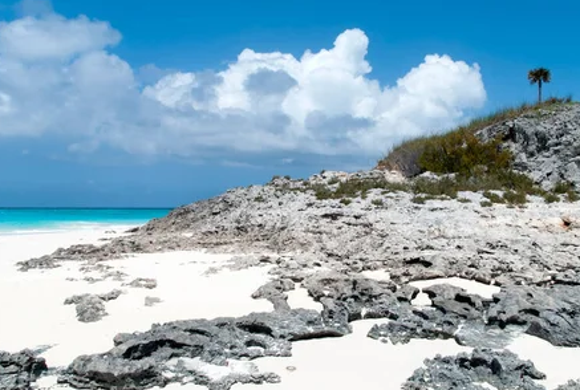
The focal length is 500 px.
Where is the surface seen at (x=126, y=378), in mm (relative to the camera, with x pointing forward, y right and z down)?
(5461, -1748, 1978)

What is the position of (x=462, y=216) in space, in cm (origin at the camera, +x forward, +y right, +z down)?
(1763, 623, 79)

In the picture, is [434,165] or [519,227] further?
[434,165]

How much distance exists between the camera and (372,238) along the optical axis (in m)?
15.3

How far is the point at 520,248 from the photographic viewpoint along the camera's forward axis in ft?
42.1

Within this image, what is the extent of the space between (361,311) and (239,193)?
17.2 meters

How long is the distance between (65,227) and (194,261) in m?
28.5

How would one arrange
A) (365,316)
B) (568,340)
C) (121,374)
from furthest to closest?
(365,316) > (568,340) > (121,374)

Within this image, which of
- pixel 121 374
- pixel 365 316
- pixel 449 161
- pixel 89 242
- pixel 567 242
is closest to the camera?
pixel 121 374

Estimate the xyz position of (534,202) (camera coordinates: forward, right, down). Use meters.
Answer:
(20.21, 10.22, 0.30)

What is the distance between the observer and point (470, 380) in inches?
207

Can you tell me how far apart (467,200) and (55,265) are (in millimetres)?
14730

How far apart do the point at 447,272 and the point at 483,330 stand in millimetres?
3959

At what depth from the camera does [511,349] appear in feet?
21.3

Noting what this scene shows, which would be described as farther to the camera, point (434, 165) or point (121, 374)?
point (434, 165)

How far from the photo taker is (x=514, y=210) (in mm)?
18693

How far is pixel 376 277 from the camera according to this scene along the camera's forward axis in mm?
11278

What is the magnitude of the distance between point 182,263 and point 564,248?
35.0 ft

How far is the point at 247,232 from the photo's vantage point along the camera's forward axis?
62.5ft

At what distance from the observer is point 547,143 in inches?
1253

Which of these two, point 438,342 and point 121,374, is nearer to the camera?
point 121,374

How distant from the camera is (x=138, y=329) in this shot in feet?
25.7

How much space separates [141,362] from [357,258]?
827cm
